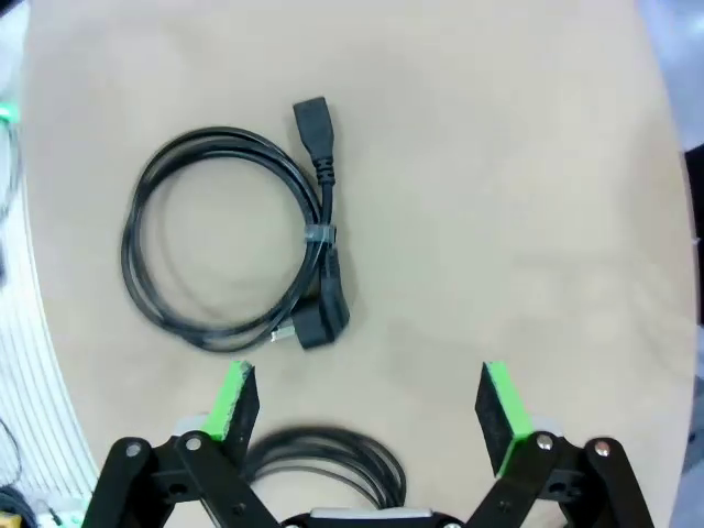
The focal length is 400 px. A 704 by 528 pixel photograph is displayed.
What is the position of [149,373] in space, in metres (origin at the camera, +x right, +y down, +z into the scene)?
(-0.168, 0.081, 0.289)

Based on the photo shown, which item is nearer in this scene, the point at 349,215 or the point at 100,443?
the point at 349,215

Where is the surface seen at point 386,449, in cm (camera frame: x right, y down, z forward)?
(2.5, 13.6, 28.8)

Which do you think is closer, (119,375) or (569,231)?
(569,231)

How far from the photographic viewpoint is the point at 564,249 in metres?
0.271

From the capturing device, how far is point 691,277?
269 millimetres

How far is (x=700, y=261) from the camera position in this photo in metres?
0.270

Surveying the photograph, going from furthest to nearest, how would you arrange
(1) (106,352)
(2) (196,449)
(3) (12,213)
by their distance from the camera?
(3) (12,213) → (1) (106,352) → (2) (196,449)

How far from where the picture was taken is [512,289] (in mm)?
275

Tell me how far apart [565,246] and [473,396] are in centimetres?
13.3

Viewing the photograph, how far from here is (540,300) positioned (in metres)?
0.275

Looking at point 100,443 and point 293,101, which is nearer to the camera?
point 293,101

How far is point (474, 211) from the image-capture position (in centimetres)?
27.1

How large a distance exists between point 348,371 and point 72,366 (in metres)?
0.254

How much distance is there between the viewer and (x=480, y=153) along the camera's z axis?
0.875ft

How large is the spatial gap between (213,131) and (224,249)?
0.087 m

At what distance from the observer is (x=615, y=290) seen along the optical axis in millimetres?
273

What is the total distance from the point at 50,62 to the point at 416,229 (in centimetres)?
38.5

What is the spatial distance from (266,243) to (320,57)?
143mm

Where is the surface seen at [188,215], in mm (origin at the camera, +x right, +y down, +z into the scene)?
(-123, -44, 277)

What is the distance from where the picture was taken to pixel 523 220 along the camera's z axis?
270 mm

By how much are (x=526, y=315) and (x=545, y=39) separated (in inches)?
8.72

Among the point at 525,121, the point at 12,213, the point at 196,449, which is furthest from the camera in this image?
the point at 12,213
